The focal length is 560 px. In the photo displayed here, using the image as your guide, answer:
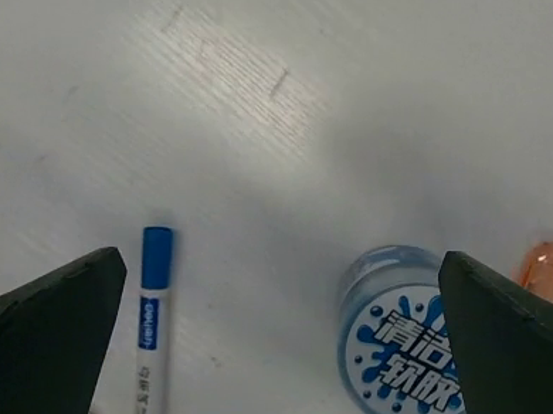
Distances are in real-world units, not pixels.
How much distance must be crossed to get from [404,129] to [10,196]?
21.3 centimetres

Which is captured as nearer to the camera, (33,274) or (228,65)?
(228,65)

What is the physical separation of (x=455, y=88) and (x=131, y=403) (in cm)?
24.3

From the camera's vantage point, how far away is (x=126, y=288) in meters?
0.305

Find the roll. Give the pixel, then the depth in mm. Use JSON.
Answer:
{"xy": [406, 352], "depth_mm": 223}

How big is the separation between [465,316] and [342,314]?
0.122 metres

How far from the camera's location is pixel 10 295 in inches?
4.38

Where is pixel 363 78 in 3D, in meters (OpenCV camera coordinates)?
(0.044, -0.065, 0.278)

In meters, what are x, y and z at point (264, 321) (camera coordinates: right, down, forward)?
(-0.006, 0.061, 0.299)

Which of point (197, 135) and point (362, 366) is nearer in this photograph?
point (362, 366)

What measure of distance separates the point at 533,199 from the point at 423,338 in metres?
0.107

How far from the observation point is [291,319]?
11.70 inches

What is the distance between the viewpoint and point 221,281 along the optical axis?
299 millimetres

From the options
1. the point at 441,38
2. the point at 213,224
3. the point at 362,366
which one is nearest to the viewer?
the point at 362,366

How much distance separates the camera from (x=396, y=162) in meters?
0.281

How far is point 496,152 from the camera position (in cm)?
27.5

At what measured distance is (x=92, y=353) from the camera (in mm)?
133

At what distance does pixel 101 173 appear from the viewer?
29.8 cm
